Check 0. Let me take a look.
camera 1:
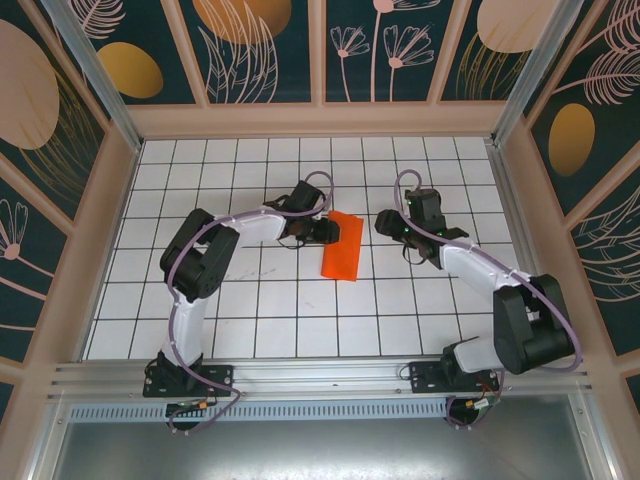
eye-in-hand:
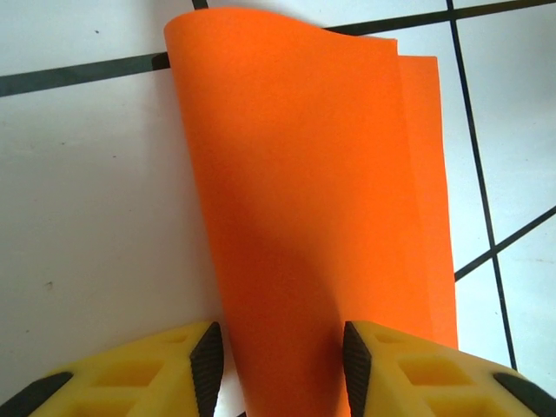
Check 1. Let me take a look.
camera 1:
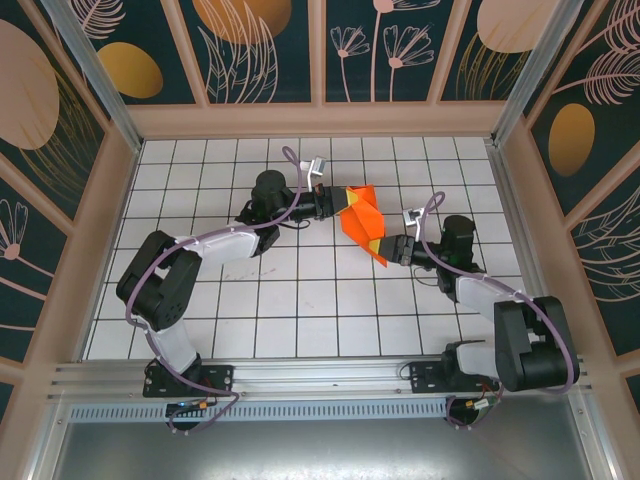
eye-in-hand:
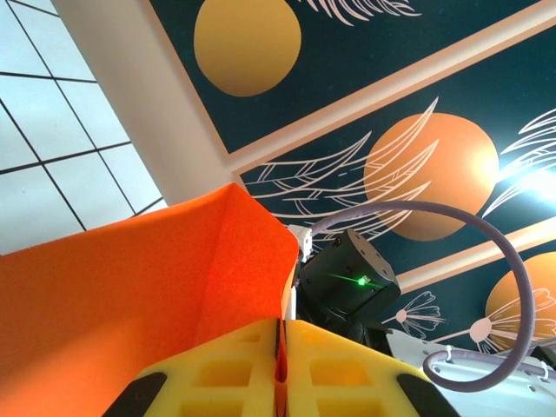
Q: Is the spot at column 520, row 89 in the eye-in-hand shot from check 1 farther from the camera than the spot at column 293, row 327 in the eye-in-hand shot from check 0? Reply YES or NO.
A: YES
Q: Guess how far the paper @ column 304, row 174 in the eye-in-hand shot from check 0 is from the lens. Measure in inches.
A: 3.7 inches
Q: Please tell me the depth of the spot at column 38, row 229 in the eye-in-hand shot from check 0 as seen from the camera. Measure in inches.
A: 2.9 inches
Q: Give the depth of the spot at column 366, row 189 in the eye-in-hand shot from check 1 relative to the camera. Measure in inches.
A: 24.7 inches
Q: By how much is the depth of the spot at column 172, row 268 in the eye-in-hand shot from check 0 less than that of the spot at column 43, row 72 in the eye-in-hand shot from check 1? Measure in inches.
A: 12.9 inches
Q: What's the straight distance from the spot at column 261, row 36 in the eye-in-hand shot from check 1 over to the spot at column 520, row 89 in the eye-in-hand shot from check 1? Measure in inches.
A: 17.1 inches
